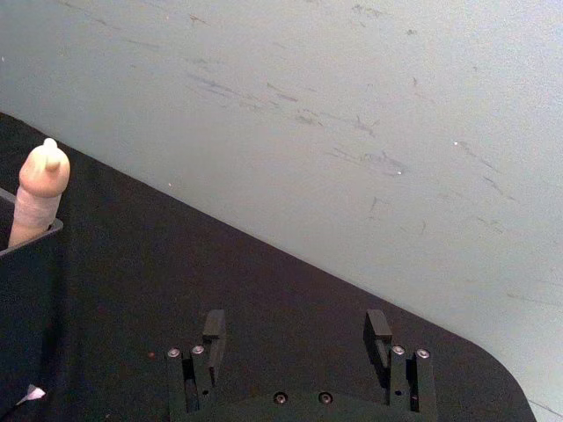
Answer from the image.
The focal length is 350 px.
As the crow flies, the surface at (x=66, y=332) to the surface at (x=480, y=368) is 412 millimeters.
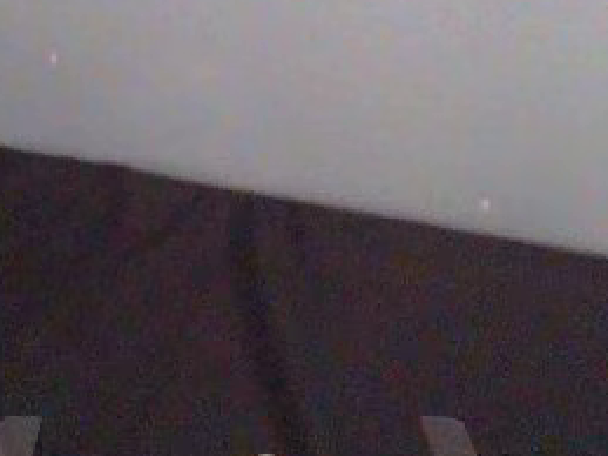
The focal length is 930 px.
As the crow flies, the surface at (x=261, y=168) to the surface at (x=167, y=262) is 84 millimeters.
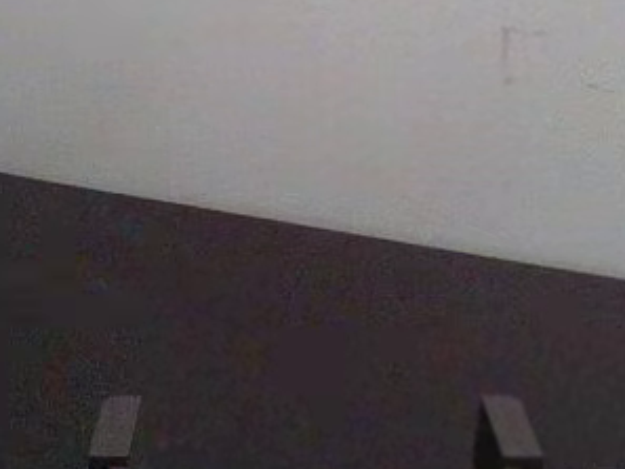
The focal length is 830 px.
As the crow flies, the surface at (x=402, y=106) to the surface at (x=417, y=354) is 119 millimeters.
